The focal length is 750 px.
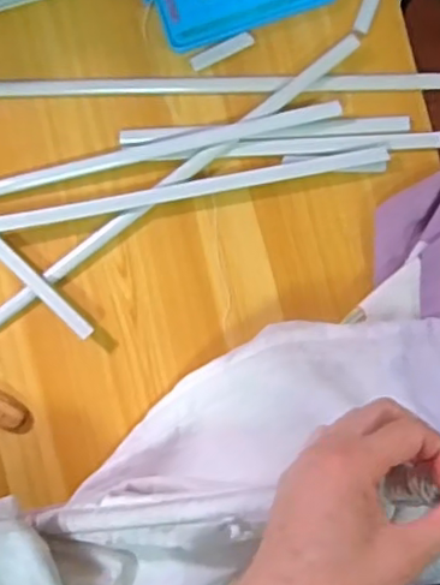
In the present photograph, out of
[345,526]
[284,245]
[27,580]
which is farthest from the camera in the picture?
[284,245]

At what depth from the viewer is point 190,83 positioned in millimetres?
638

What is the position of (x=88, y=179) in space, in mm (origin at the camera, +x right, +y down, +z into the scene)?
(-111, -95, 649)

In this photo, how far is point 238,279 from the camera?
2.072ft

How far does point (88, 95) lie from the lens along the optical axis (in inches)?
25.68

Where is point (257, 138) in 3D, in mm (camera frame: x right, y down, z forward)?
(32, -127, 626)

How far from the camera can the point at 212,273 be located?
63.3 centimetres

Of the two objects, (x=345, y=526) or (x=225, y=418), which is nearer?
(x=345, y=526)

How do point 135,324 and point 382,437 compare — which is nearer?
point 382,437

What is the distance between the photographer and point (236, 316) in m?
0.630

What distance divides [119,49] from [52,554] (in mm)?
413

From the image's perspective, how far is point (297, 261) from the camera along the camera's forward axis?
24.68 inches

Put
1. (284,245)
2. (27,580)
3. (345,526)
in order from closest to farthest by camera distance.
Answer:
(345,526)
(27,580)
(284,245)

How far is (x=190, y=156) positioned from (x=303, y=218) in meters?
0.107

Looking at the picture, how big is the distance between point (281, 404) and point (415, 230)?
0.187 m

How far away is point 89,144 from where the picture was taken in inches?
25.58

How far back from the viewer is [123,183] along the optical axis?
645 millimetres

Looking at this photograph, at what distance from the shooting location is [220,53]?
635mm

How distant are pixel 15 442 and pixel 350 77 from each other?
41.3 cm

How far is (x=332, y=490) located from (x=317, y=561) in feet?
0.114

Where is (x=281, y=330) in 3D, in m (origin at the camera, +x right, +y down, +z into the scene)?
(0.048, 0.030, 0.578)

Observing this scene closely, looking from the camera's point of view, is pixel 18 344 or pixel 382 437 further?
pixel 18 344

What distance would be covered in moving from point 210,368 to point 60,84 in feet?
0.912
